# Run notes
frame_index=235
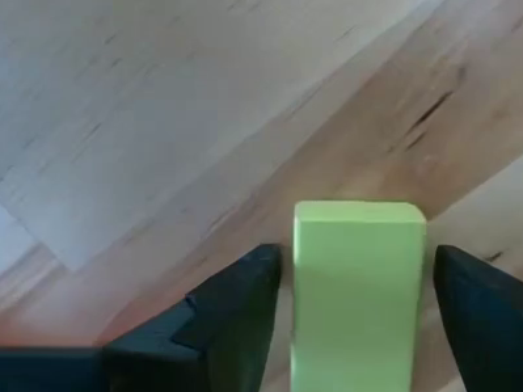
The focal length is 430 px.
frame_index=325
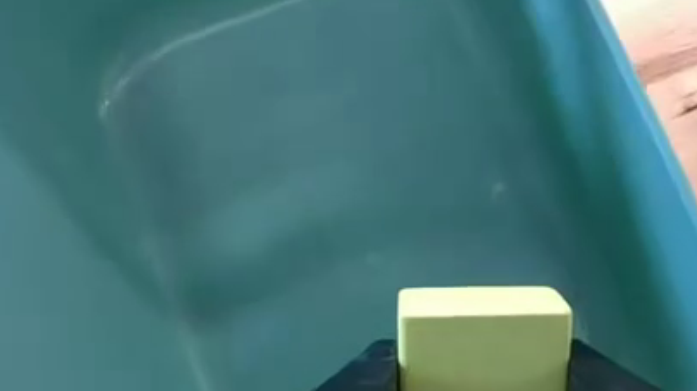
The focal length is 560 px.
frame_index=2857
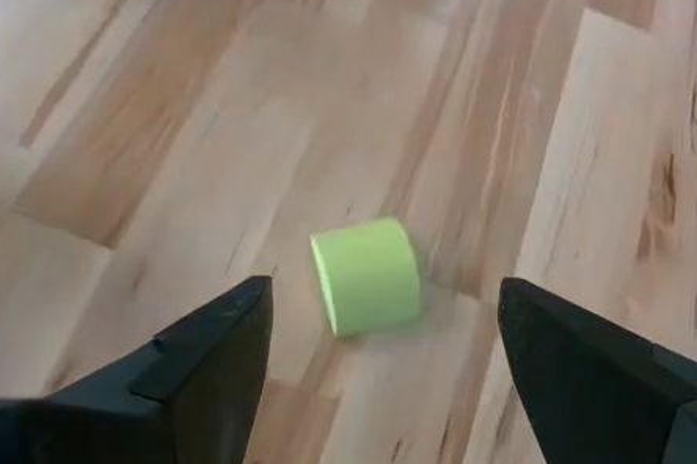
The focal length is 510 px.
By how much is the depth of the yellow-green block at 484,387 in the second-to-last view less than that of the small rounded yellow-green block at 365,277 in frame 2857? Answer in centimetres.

6.7 cm.

